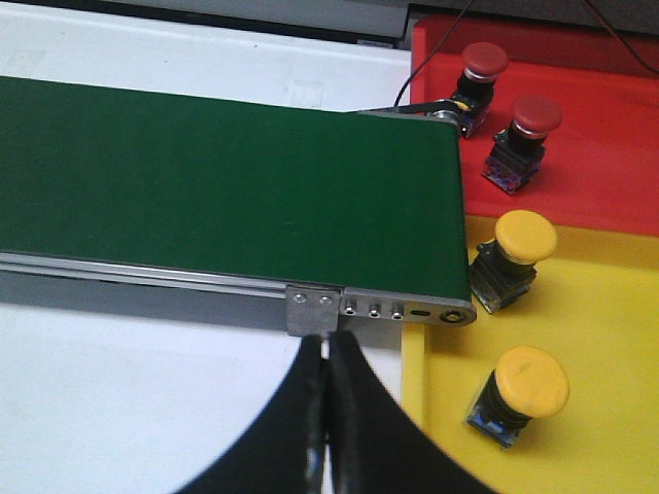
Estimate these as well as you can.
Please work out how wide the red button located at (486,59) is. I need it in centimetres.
Best guess: 4 centimetres.

